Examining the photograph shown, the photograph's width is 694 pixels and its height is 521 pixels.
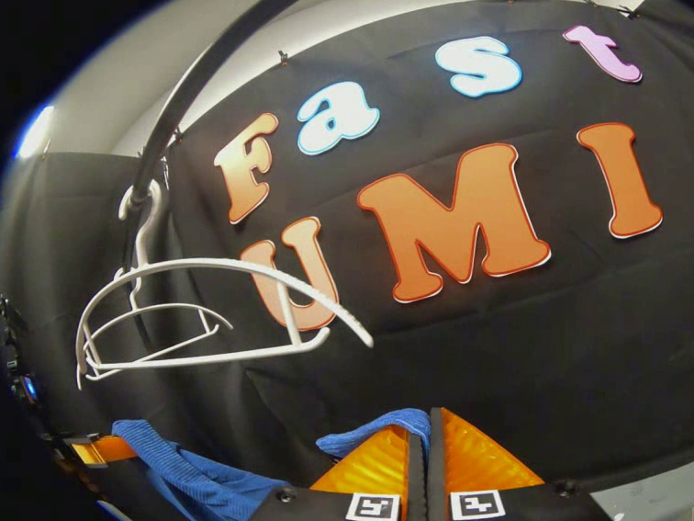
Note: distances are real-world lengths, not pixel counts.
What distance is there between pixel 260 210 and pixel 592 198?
2.698ft

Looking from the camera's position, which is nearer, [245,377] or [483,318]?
[483,318]

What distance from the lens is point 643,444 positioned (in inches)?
14.47

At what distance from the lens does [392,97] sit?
0.62 metres

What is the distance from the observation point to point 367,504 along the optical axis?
0.184ft

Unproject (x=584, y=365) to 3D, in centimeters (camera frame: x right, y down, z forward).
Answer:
(54.1, 27.6, 47.9)

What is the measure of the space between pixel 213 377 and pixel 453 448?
0.91m

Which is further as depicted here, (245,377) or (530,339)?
(245,377)

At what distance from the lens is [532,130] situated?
483 millimetres

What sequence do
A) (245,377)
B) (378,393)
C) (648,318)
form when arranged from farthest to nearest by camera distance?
(245,377) → (378,393) → (648,318)

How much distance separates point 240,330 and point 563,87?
116.6cm

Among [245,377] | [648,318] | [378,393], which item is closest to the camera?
[648,318]

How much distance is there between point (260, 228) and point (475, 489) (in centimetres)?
81.4

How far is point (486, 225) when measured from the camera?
0.55 meters

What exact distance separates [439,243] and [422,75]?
0.48 m

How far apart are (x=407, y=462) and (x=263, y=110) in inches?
38.55

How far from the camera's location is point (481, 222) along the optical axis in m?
0.55

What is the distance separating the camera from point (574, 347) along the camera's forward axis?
489mm

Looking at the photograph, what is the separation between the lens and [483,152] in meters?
0.54

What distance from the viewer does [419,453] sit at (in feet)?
0.29

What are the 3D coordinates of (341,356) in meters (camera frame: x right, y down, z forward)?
(-0.025, 0.287, 0.748)

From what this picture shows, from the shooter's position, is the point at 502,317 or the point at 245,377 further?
the point at 245,377

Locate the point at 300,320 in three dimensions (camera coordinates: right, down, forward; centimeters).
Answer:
(-12.8, 17.5, 76.5)
